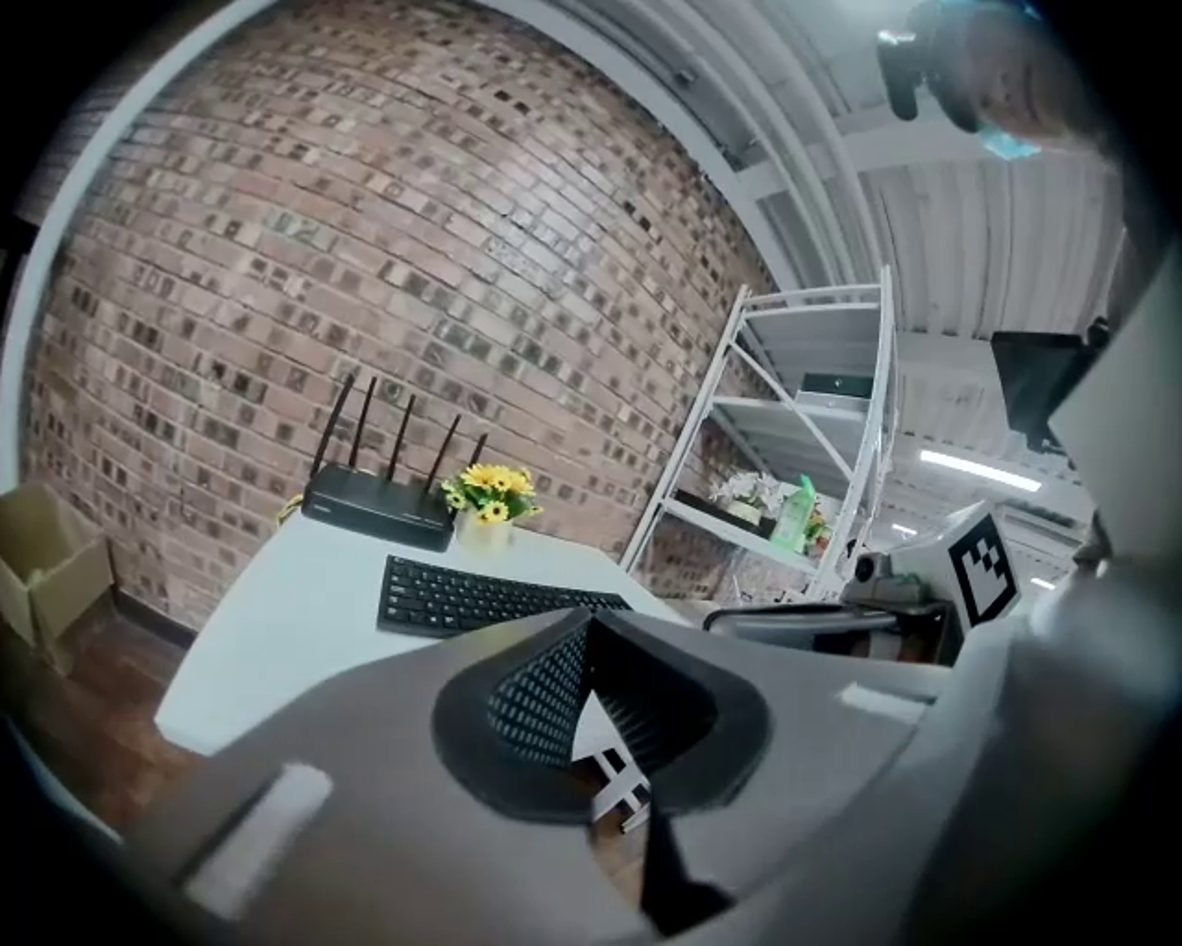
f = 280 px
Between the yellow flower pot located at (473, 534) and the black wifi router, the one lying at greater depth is the yellow flower pot.
